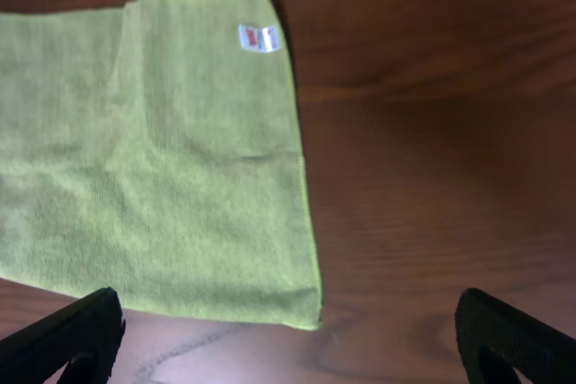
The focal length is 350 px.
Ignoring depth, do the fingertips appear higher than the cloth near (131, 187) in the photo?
No.

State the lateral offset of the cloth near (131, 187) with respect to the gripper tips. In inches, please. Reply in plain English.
The lateral move that lines the hand up with the cloth near (131, 187) is 5.3 in left.

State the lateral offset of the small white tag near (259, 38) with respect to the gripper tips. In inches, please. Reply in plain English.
The lateral move that lines the hand up with the small white tag near (259, 38) is 0.9 in left.

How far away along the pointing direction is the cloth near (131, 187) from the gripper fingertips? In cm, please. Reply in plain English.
Measured along the approach axis, the fingertips are short of the cloth near (131, 187) by 20.4 cm.

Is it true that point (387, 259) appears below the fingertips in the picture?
No.

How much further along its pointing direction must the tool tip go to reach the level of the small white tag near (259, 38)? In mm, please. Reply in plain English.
Moving straight along its axis, the tool tip reaches the level of the small white tag near (259, 38) after 265 mm.

